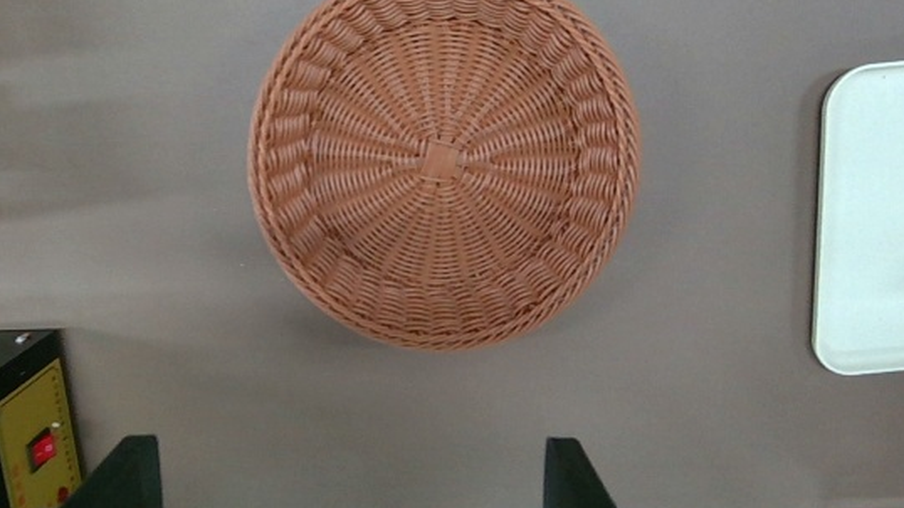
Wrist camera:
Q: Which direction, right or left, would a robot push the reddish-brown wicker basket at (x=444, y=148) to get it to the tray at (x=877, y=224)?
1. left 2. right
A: 2
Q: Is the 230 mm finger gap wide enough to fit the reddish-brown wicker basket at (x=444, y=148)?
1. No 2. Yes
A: 1
